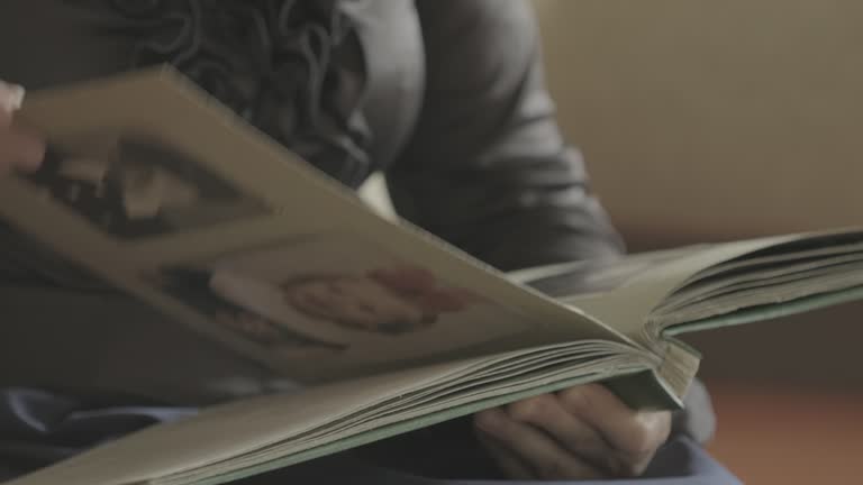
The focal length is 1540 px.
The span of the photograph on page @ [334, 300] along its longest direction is 5 in.
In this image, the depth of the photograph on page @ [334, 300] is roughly 21 in.
